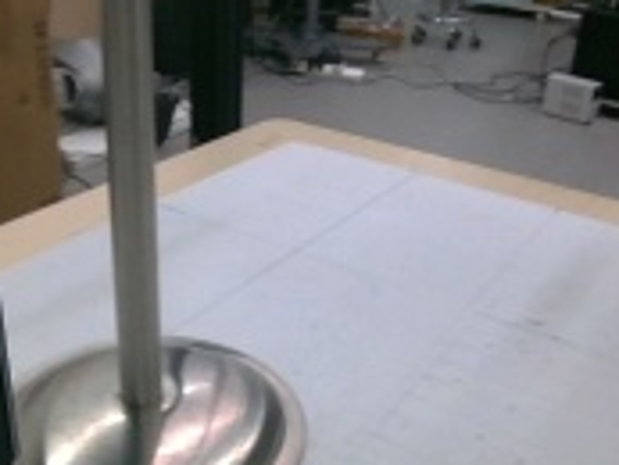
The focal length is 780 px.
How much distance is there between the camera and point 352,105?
3259 millimetres

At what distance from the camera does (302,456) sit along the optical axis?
347 millimetres

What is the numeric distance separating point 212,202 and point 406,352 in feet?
0.765

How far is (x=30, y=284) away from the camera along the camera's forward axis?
0.471 m

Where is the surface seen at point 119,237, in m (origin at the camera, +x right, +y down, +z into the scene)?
(-0.075, 0.002, 0.307)

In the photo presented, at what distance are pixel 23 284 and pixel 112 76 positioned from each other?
0.759ft

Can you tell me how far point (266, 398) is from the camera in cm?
37.7

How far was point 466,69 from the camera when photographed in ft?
12.780

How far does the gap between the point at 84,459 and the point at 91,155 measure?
2.228 m

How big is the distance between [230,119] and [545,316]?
1122mm

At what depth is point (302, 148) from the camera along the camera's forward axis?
2.404ft

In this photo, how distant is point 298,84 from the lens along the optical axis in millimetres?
3534

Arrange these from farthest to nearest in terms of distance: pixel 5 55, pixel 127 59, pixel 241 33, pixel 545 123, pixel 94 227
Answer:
1. pixel 545 123
2. pixel 5 55
3. pixel 241 33
4. pixel 94 227
5. pixel 127 59

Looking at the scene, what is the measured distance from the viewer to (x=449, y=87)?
357.4 cm

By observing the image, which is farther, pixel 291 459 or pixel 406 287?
pixel 406 287

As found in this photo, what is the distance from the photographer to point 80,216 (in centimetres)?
57.6

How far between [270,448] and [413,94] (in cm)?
322.8

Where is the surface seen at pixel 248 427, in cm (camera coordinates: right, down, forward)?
(-2.8, 9.1, 35.7)

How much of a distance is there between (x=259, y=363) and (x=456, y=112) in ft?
9.668

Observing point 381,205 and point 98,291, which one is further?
point 381,205

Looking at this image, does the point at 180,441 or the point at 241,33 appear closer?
the point at 180,441

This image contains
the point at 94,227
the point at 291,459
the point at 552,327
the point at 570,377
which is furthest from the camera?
the point at 94,227

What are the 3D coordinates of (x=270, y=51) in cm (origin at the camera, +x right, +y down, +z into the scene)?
(-20.0, -90.7, 396.7)
